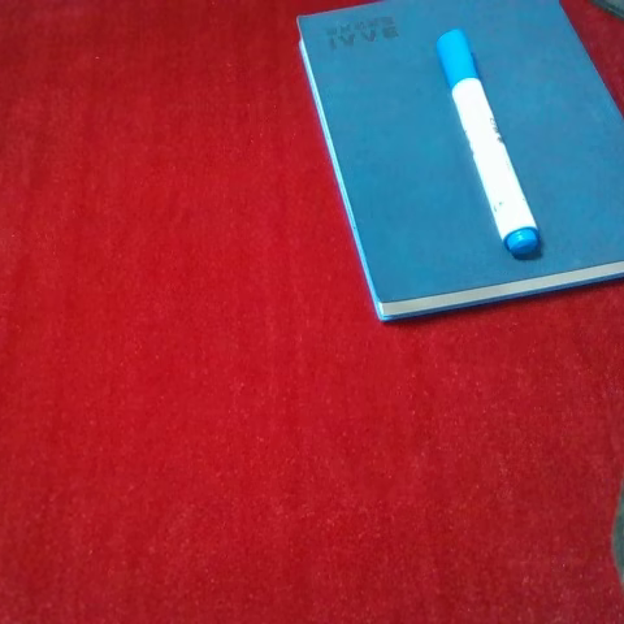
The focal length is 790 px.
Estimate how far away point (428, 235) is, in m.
0.393
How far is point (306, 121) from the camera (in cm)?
45.4
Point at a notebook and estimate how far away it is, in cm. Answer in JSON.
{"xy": [407, 168], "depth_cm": 41.3}
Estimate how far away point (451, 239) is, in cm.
39.1
